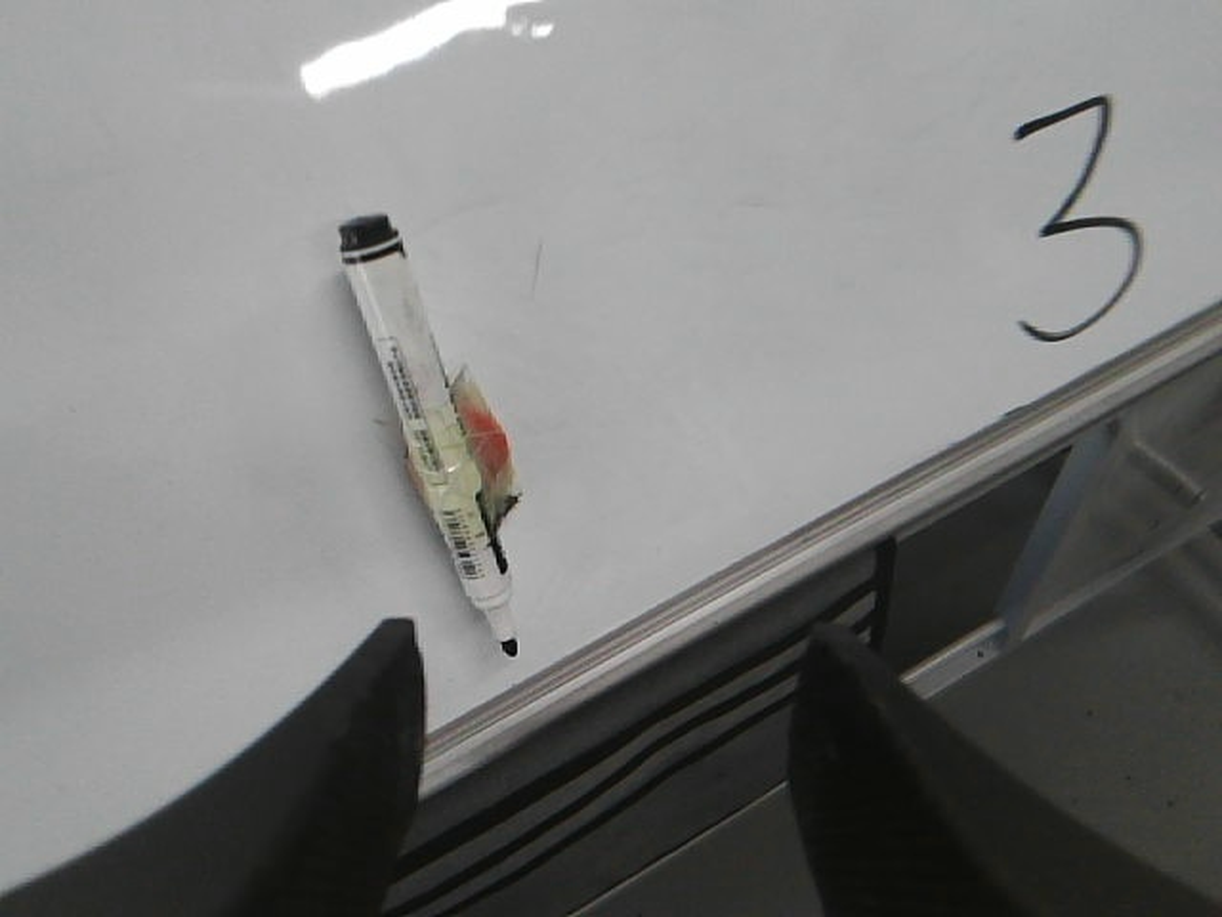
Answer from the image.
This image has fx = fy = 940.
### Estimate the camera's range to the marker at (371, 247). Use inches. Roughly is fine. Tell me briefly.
The marker at (371, 247) has a depth from the camera of 9 inches.

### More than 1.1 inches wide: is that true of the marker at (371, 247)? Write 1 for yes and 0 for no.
0

